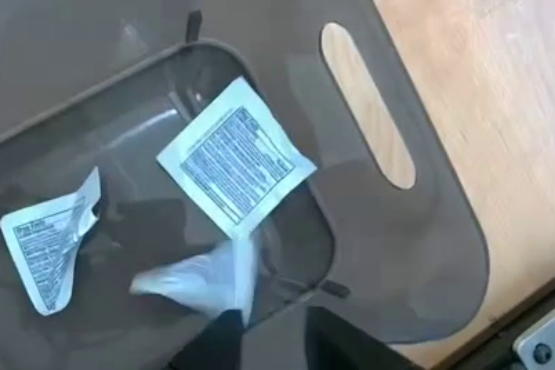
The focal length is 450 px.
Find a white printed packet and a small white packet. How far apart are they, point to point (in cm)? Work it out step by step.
White printed packet: pixel (234, 162), depth ≈ 19.2 cm
Small white packet: pixel (43, 229), depth ≈ 17.9 cm
Gap in the image plane ≈ 8.2 cm
Depth gap = 19.2 - 17.9 = 1.3 cm
Straight-line distance = √(gap in the image plane² + depth gap²) = √(8.2² + 1.3²) = 8.3 cm
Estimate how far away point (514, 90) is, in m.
0.22
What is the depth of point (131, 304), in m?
0.19
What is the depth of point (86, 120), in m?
0.18
